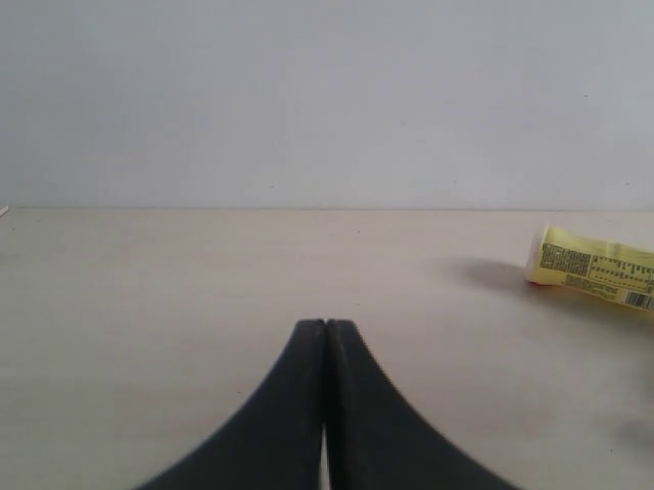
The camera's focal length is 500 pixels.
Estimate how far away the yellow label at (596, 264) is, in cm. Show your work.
Actual span ≈ 5.5 cm
Edges: (589, 293), (602, 241)
Apparent span = sqrt((602 - 589)^2 + (293 - 241)^2) = 54 px
Distance = focal length * actual span / apparent span = 500 * 5.5 / 54 = 50.9 cm
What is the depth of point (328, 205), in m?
0.72
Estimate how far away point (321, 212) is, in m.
0.71
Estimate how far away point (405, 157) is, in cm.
69.2
